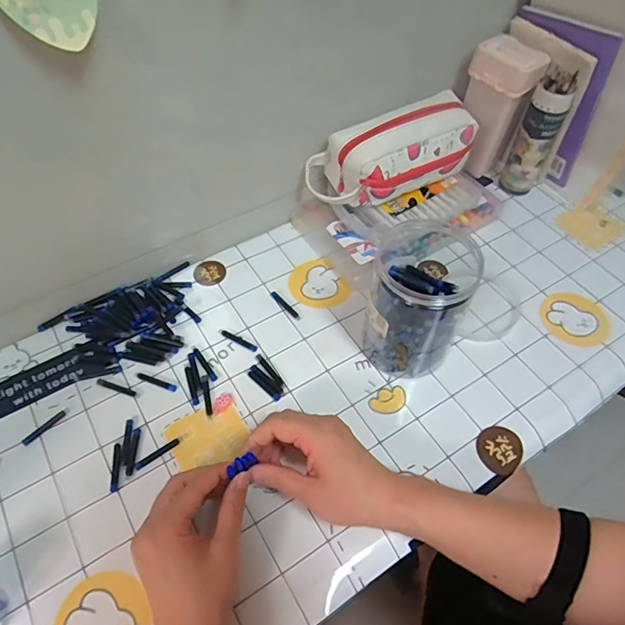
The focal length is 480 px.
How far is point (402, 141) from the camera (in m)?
0.559
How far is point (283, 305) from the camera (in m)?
0.583
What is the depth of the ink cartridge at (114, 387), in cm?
51.7
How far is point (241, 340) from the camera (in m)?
0.550
